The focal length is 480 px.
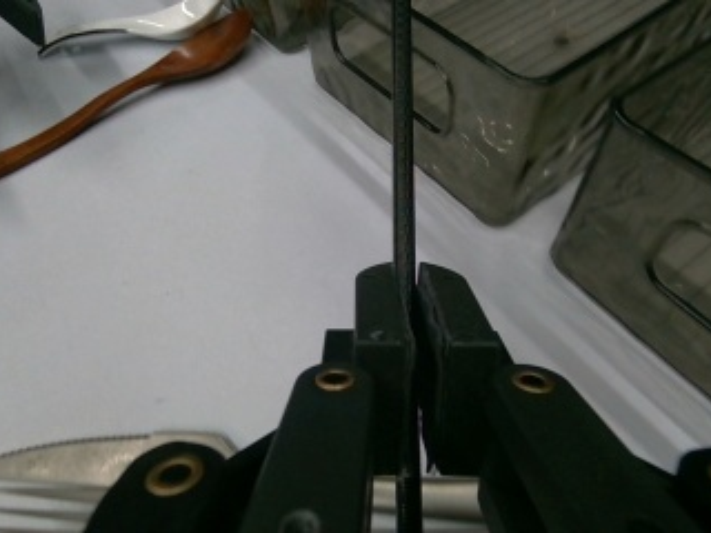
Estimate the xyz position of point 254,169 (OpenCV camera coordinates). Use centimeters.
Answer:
(-5.2, -5.0, 24.7)

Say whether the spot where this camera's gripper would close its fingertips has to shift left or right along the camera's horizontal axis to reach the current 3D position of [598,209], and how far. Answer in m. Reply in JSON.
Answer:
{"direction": "right", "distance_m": 0.072}

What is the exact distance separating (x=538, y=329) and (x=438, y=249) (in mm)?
53

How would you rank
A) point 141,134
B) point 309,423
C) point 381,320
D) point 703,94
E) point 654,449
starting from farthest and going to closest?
point 141,134 > point 703,94 > point 654,449 > point 381,320 > point 309,423

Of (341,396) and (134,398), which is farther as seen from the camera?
(134,398)

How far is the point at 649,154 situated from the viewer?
5.24 inches

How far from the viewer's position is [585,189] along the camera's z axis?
0.529 ft

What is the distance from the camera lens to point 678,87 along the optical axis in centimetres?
16.1

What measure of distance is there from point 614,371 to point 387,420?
13.2 centimetres

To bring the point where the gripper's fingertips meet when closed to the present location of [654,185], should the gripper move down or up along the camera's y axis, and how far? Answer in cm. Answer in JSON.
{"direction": "up", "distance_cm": 3.2}

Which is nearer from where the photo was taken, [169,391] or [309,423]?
[309,423]

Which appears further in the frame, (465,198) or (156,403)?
(465,198)

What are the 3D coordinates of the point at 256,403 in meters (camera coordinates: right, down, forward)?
(-0.037, 0.051, 0.181)

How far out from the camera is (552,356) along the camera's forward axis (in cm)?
18.0

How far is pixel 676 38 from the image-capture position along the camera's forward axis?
18.4cm

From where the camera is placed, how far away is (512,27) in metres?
0.293

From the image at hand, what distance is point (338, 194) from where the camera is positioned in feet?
0.764

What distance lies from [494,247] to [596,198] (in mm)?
56

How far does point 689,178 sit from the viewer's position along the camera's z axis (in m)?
0.127

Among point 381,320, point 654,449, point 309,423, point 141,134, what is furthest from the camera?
point 141,134

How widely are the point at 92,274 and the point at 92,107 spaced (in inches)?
4.42

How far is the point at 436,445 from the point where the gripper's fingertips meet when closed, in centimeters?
4.0

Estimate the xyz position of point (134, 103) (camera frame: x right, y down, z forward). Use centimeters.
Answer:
(-13.2, -9.8, 28.8)

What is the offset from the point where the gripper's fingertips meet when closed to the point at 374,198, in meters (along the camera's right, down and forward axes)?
(0.000, -0.041, 0.117)

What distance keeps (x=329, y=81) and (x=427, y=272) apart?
0.639 feet

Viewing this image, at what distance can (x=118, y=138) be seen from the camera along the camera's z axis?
0.892 feet

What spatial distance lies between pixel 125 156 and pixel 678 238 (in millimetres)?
258
